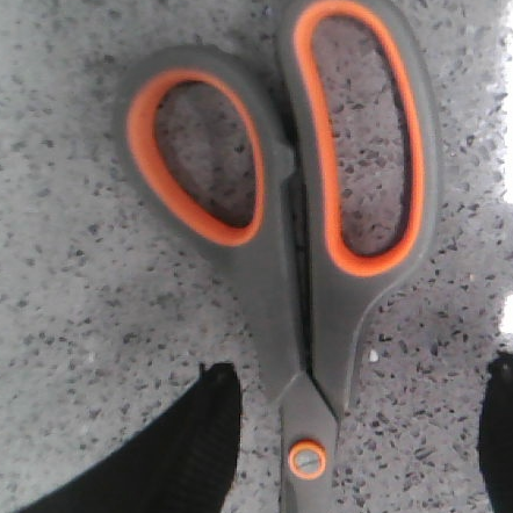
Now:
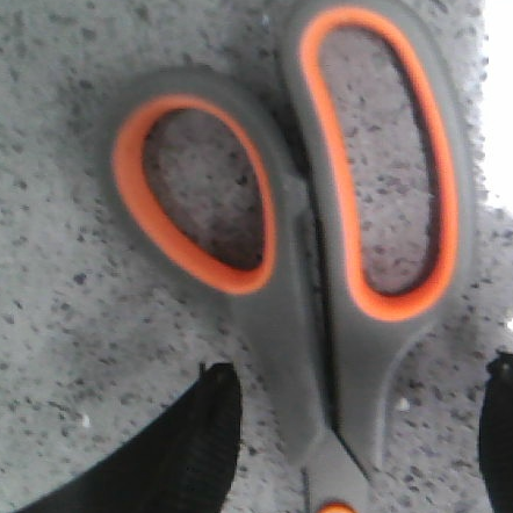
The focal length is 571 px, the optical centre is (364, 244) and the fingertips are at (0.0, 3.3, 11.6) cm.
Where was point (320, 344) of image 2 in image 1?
[301, 297]
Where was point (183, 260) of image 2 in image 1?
[185, 216]
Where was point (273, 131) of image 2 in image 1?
[267, 104]
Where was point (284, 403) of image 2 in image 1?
[266, 347]
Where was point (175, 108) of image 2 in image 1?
[184, 80]
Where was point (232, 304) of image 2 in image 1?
[225, 256]
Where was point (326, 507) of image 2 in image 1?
[298, 443]
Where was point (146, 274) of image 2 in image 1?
[152, 227]
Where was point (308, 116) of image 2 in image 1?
[298, 92]
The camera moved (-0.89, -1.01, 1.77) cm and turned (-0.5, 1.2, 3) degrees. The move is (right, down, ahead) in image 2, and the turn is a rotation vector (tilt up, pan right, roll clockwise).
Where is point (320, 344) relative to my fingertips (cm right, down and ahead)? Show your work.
Same point in image 1: (301, 297)
Lens distortion: small
Corrected for the turn = (301, 297) rotated by (0.5, -1.2, -3) degrees = (292, 296)
Disparity in y = 296 - 344 = -48 px
Pixels from centre = 296 - 244 = 52 px
Depth = (focal length · move down - pixels from centre · move ahead) / disparity = (571 · (-1.01) - 52 · 1.77) / (-48) = (-576.71 - 92.04) / (-48) = -668.75 / (-48) = 13.9 cm
Right of the camera = (x - centre x) · depth / focal length = (320 - 364) · 13.9 / 571 = -1.1 cm
Down from the camera = (y - centre y) · depth / focal length = (344 - 244) · 13.9 / 571 = 2.4 cm
From the fingertips = (right, down, depth) - fingertips = (-1.1, 2.4, 13.9) - (0.0, 3.3, 11.6) = (-1.1, -0.9, 2.3) cm
Between the fingers? no
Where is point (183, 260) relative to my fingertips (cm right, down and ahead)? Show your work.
Same point in image 1: (185, 216)
Lens distortion: small
Corrected for the turn = (185, 216) rotated by (0.5, -1.2, -3) degrees = (170, 221)
Disparity in y = 221 - 260 = -39 px
Pixels from centre = 221 - 244 = -23 px
Depth = (focal length · move down - pixels from centre · move ahead) / disparity = (571 · (-1.01) - (-23) · 1.77) / (-39) = (-576.71 - (-40.71)) / (-39) = -536 / (-39) = 13.7 cm
Right of the camera = (x - centre x) · depth / focal length = (183 - 364) · 13.7 / 571 = -4.3 cm
Down from the camera = (y - centre y) · depth / focal length = (260 - 244) · 13.7 / 571 = 0.4 cm
From the fingertips = (right, down, depth) - fingertips = (-4.3, 0.4, 13.7) - (0.0, 3.3, 11.6) = (-4.3, -2.9, 2.1) cm
Between the fingers? no
